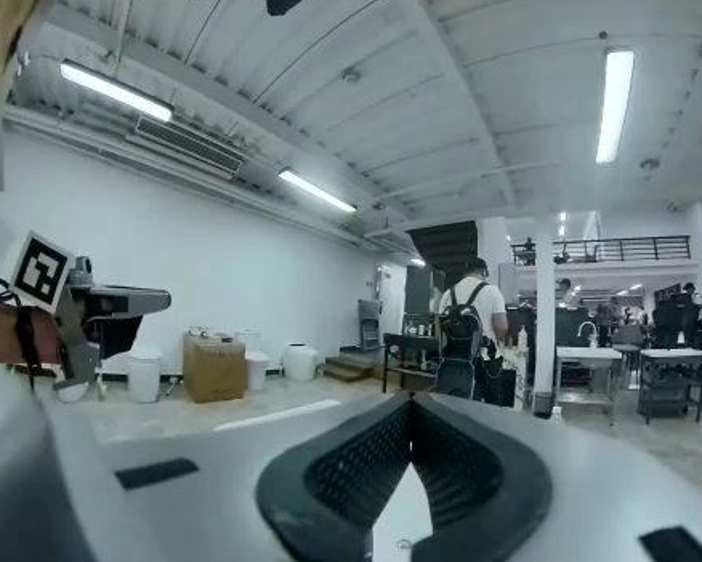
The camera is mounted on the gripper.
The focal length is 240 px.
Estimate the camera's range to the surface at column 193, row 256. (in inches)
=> 122.6 in
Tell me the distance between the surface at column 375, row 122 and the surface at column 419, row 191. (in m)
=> 1.334 m
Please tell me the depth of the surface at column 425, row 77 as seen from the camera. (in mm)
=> 1413 mm
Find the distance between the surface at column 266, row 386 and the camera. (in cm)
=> 321.7 cm
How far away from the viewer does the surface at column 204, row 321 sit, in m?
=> 3.188 m
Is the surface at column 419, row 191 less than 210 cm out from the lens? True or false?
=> false
